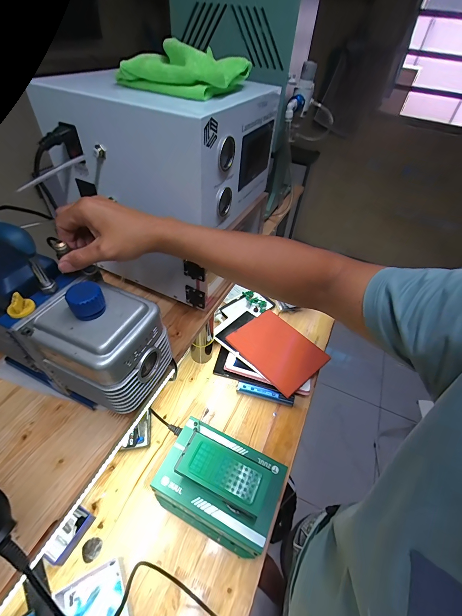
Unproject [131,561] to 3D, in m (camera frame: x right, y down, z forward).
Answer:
(-0.180, 0.460, 0.509)

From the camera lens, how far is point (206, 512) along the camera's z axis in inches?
19.60

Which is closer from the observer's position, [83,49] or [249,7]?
[249,7]

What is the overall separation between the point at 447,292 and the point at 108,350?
1.052 feet

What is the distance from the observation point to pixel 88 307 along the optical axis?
0.298 m

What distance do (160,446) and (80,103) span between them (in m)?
0.651

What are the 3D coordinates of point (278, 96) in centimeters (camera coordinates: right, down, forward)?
(7.7, -34.2, 45.4)

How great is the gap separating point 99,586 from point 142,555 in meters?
0.076

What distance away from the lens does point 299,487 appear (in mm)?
1197

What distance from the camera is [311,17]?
506mm

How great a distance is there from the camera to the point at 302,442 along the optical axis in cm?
132.1

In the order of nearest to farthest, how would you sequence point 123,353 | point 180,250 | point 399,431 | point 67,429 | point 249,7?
point 123,353
point 180,250
point 67,429
point 249,7
point 399,431

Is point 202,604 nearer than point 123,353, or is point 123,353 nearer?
point 123,353

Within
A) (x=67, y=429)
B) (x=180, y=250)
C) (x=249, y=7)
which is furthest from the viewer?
(x=249, y=7)

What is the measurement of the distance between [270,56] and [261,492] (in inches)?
30.40

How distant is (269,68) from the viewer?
1.680ft

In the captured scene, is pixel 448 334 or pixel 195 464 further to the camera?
pixel 195 464

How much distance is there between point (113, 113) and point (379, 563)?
0.539 metres

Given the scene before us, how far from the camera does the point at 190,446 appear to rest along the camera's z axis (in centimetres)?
53.2

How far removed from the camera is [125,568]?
501 millimetres

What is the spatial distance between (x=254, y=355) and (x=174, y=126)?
0.593 meters

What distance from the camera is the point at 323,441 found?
52.57 inches

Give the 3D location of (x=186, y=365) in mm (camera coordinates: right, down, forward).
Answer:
(-128, 165, 803)
